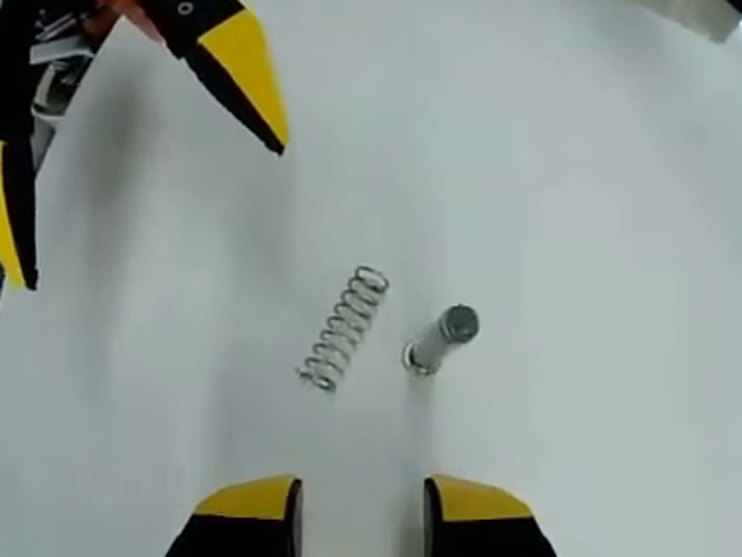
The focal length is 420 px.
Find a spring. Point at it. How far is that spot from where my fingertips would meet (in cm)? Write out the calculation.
Where the fingertips would meet: at (359, 490), depth ≈ 12.5 cm
Spring: at (324, 366), depth ≈ 16.9 cm
Ahead = object depth - fingertip depth = 16.9 - 12.5 = 4.4 cm
Right of the fingertips ≈ -1.3 cm
Down from the fingertips ≈ -3.4 cm
Distance = sqrt(ahead^2 + right^2 + down^2) = sqrt(4.4^2 + (-1.3)^2 + (-3.4)^2) = 5.7 cm
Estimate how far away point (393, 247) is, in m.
0.187
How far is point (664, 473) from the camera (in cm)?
15.4
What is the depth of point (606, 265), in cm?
18.8
